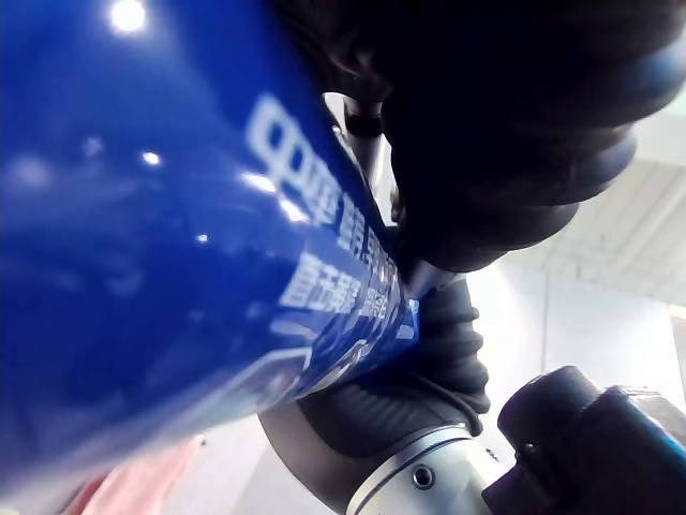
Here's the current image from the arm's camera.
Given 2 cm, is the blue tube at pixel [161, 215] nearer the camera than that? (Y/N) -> N
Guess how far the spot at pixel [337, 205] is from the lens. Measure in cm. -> It's roughly 7.7 cm from the lens.
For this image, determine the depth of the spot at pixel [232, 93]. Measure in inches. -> Approximately 2.0 in.
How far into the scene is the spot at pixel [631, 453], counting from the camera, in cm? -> About 9.7 cm.
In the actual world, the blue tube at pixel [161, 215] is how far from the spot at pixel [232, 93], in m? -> ~0.021 m
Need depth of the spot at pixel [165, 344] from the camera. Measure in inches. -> That's 2.0 in.
